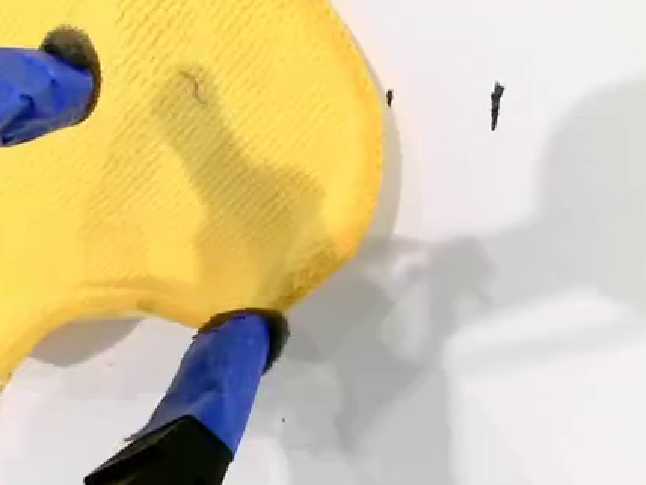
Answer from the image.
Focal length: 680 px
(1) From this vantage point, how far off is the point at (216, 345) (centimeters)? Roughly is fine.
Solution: 13 centimeters
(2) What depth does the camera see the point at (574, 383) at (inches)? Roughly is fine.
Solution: 6 inches
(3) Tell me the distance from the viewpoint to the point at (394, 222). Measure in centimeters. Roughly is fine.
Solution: 17 centimeters
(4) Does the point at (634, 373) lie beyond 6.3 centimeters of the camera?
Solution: Yes
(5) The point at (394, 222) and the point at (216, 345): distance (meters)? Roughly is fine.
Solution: 0.06 meters
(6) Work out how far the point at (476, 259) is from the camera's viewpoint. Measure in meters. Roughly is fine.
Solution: 0.16 meters
